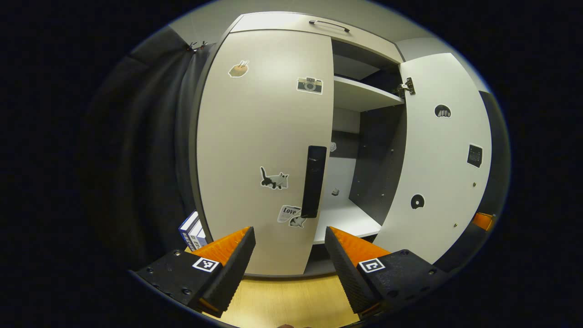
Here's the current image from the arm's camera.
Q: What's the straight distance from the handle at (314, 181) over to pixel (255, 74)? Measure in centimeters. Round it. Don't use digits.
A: Twenty-four centimetres
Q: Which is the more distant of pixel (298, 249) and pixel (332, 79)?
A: Pixel (298, 249)
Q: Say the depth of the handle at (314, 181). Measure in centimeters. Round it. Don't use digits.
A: Twenty-three centimetres
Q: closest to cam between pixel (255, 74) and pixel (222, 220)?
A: Pixel (255, 74)
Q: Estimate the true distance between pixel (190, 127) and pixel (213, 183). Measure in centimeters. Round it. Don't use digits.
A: Thirteen centimetres
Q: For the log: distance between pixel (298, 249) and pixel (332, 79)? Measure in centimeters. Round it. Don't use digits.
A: Forty-four centimetres
